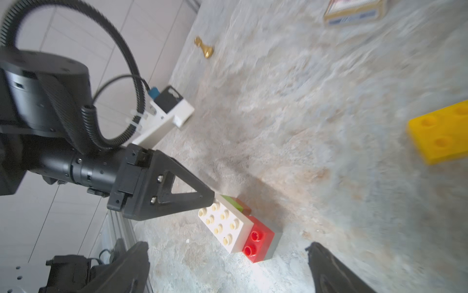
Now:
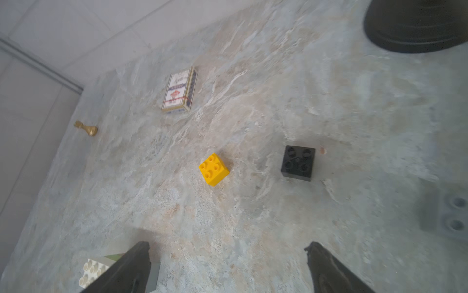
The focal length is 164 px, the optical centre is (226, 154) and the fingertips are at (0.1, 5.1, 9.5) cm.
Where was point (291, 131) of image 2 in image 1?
out of view
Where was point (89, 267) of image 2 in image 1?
[211, 204]
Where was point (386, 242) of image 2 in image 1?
out of view
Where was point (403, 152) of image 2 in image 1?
out of view
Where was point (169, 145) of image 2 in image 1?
[322, 77]
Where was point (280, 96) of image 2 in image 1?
out of view
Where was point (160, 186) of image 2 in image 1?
[296, 135]
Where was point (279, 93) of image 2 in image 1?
out of view
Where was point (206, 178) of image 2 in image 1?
[422, 147]
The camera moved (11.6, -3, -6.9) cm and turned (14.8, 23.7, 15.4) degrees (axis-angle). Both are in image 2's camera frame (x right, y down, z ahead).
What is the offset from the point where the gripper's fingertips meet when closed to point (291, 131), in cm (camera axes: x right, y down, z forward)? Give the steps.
Match in image 1: out of view, so can't triangulate
Depth by eye ≈ 22.4 cm
Right of the camera ≈ 8.8 cm
Down from the camera ≈ -3.0 cm
Offset = (right, down, depth) - fingertips = (8.8, -3.0, 22.4) - (0.1, 5.1, 9.5) = (8.7, -8.1, 12.9) cm
Between the fingers? no
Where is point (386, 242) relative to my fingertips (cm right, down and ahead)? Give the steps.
Match in image 1: out of view, so can't triangulate
Depth by eye ≈ 15.0 cm
Right of the camera ≈ 14.7 cm
Down from the camera ≈ 7.4 cm
Offset = (right, down, depth) - fingertips = (14.7, 7.4, 15.0) - (0.1, 5.1, 9.5) = (14.6, 2.3, 5.5) cm
Between the fingers? no
